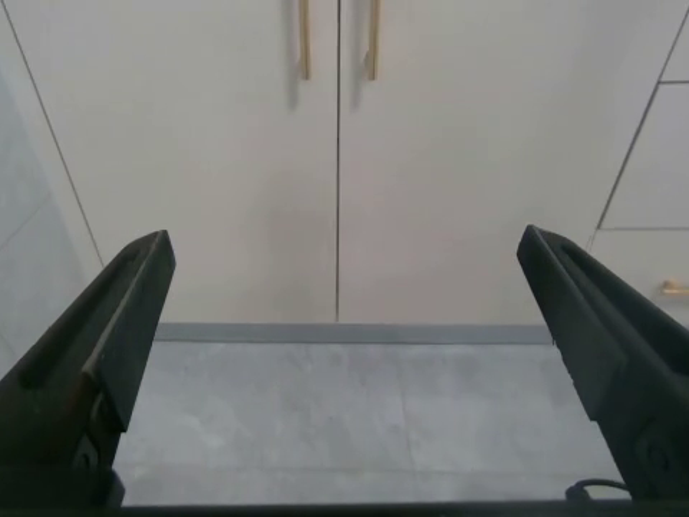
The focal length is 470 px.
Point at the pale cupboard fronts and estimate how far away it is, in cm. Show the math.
Position in the image: (460, 144)
Endpoints: (342, 161), (622, 161)
Span in pixels = 622 - 342 = 280 px
True span: about 39.6 cm
Distance = focal length * true span / span in pixels = 470 * 39.6 / 280 = 66.5 cm
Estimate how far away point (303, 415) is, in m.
0.851
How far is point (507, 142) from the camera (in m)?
0.643
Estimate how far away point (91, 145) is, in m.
0.667
